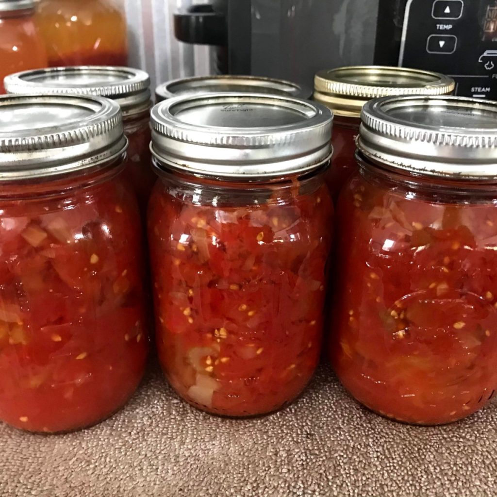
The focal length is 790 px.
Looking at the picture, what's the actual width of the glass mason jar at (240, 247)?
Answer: About 7.8cm.
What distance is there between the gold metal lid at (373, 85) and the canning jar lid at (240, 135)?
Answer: About 10.2cm.
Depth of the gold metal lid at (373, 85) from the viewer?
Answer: About 38.6cm.
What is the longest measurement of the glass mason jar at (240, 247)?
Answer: About 14.0cm.
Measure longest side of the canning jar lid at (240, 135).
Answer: About 7.3cm.
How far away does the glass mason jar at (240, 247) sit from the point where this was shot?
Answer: About 33.4cm.
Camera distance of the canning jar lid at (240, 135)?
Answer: About 31.5cm.
